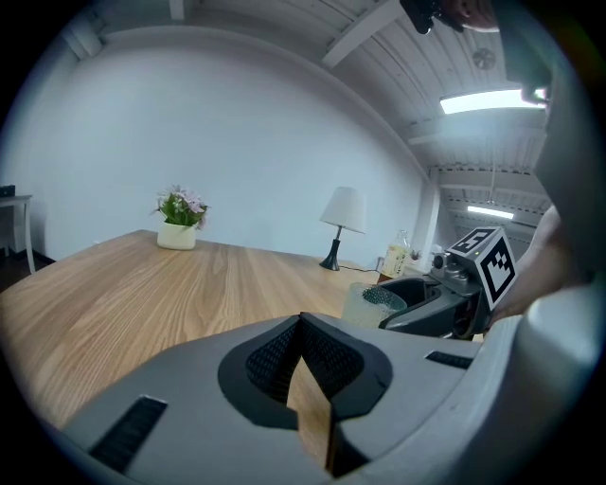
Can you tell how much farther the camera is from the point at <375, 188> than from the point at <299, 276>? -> 1239 mm behind.
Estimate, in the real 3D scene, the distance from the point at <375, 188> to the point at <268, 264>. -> It comes to 1780 mm.
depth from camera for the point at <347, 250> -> Its depth is about 1681 mm.
